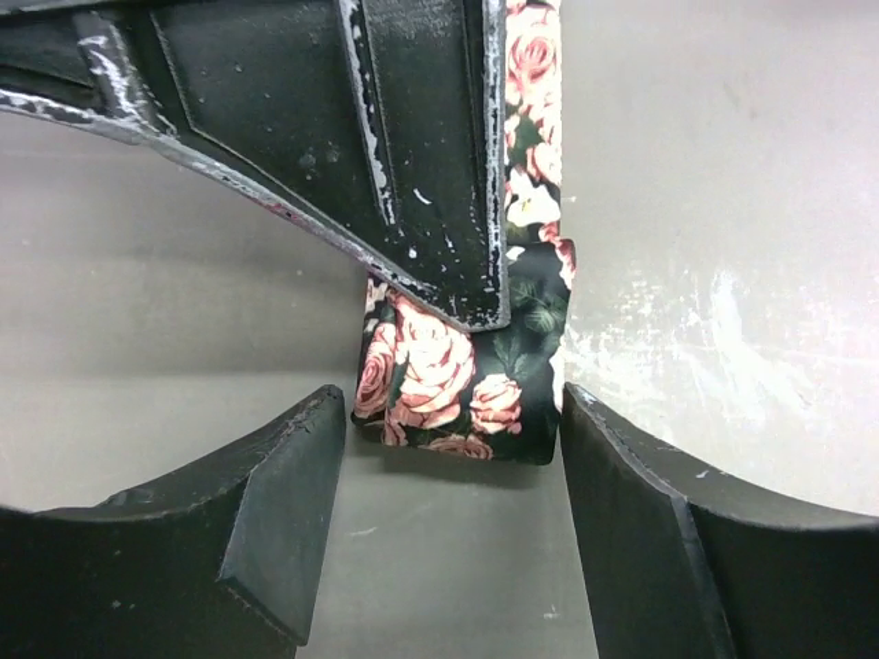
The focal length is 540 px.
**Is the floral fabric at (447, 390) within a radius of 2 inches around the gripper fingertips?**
yes

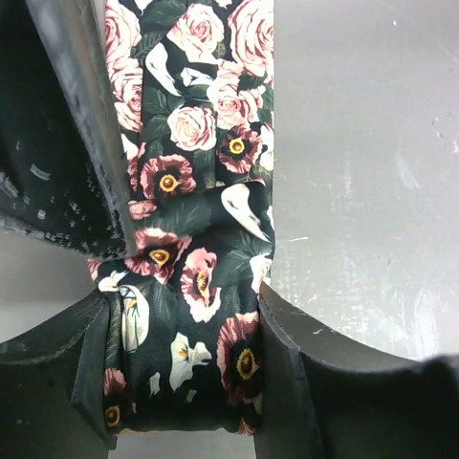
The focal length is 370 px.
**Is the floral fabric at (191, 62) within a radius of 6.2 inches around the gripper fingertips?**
yes

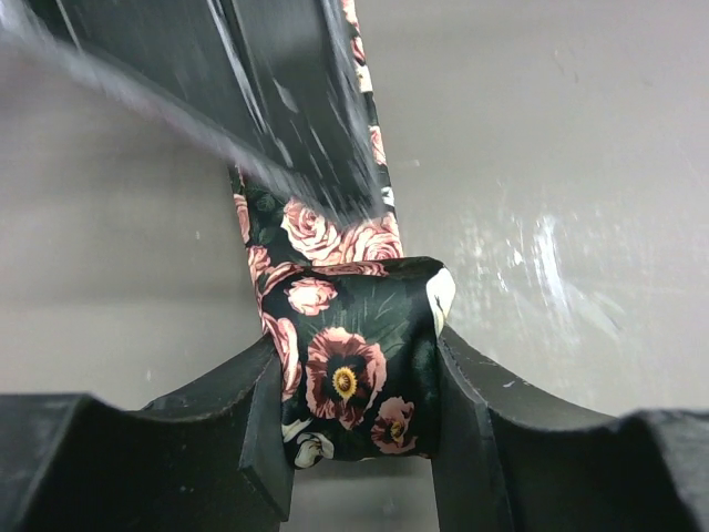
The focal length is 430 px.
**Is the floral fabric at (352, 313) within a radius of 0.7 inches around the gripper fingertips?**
no

